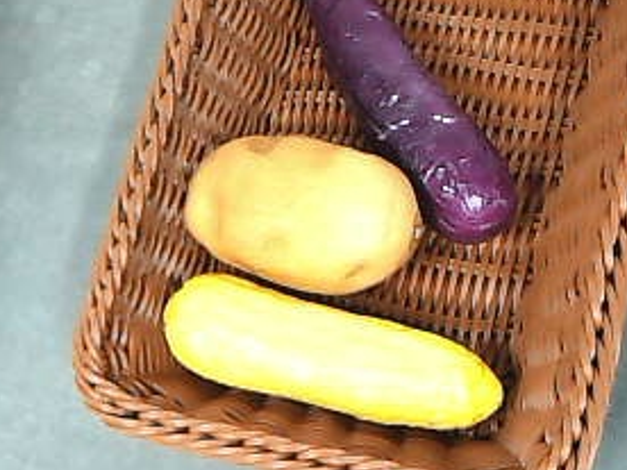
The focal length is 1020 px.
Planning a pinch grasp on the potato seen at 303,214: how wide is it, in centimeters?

5 cm or so.

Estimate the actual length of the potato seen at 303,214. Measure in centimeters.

9 cm, roughly.

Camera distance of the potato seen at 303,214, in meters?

0.38 m.

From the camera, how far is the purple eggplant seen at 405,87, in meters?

0.40 m from the camera.

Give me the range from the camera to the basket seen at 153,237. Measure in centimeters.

Roughly 40 cm from the viewpoint.

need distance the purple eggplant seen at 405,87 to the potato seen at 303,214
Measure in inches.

Straight line: 3 in.

